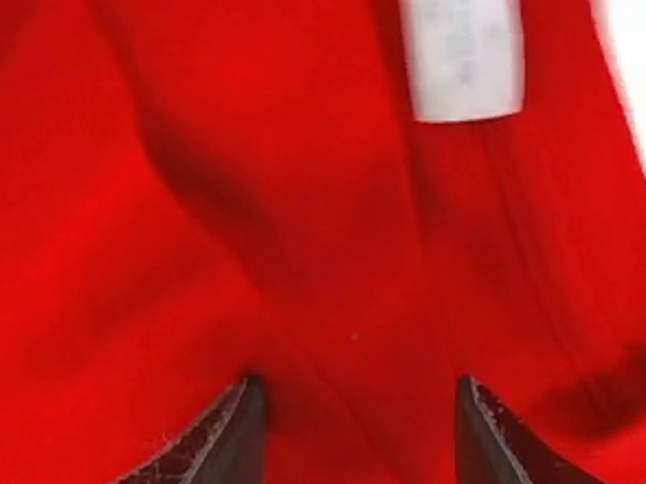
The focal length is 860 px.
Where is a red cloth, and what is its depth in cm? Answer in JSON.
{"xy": [51, 148], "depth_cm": 13.2}
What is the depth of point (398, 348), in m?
0.15
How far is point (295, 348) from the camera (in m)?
0.15
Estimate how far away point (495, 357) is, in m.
0.16
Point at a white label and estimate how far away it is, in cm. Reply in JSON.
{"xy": [462, 25], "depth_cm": 13.7}
